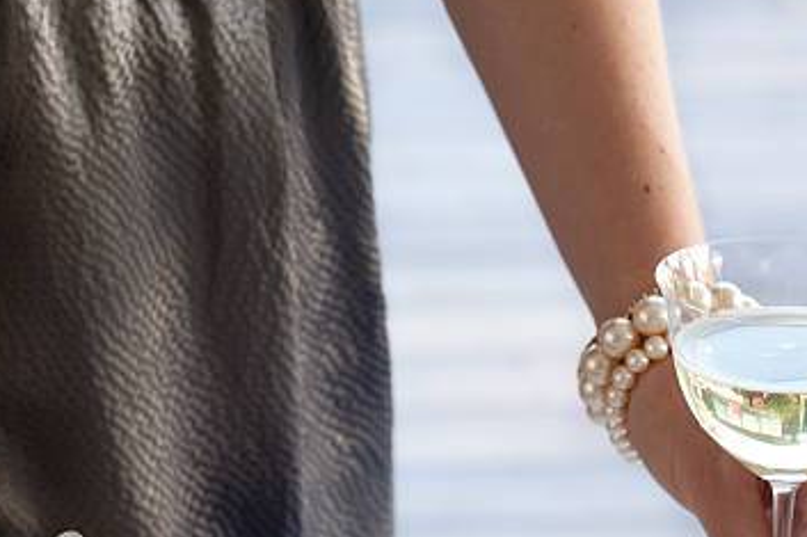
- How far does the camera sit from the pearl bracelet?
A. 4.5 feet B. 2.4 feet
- A
